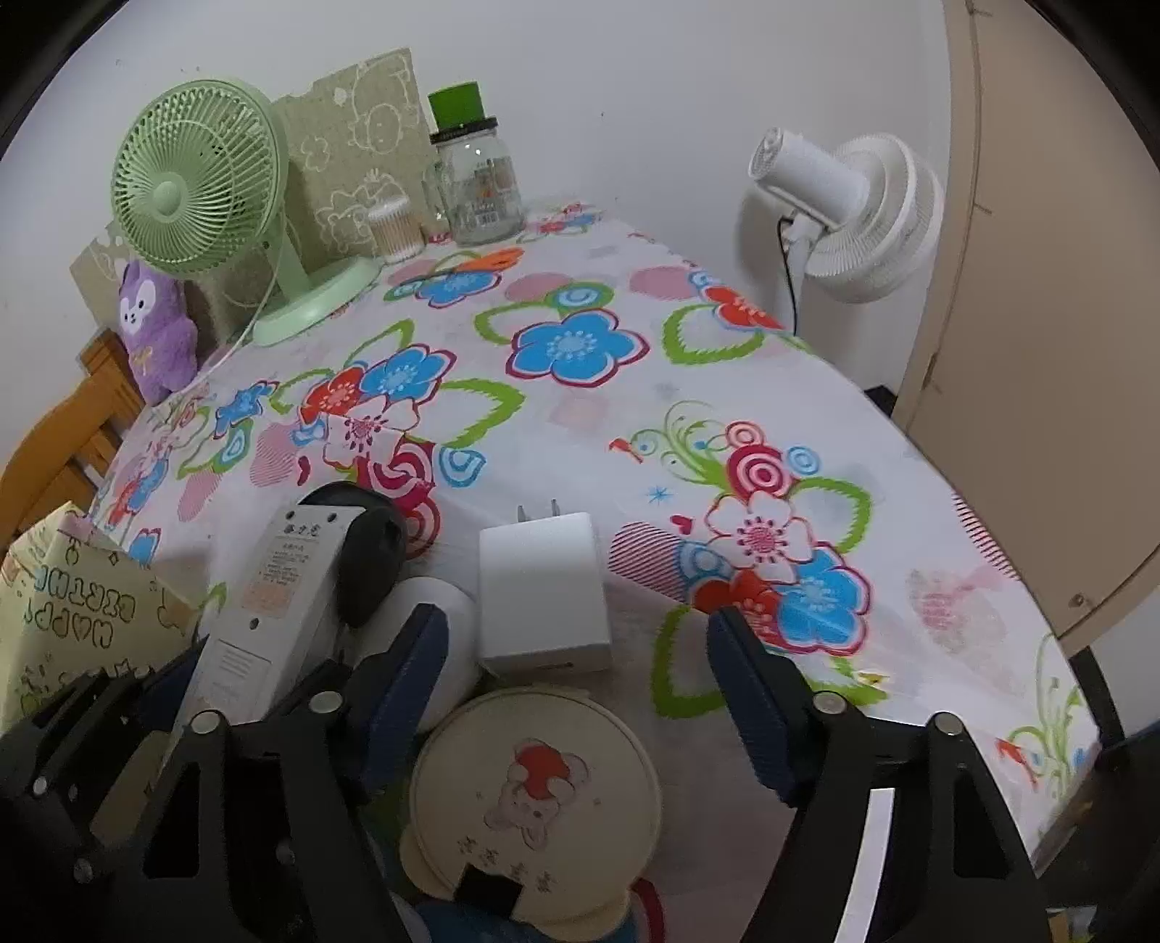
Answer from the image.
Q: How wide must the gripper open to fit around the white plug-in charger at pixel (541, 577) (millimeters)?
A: 37 millimeters
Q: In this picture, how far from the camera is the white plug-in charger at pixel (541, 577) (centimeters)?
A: 13.1 centimeters
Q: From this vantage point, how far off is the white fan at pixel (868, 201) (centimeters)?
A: 39.8 centimeters
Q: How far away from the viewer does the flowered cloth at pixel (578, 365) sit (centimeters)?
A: 23.6 centimeters
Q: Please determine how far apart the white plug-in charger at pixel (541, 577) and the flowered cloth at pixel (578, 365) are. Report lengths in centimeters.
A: 14.2 centimeters
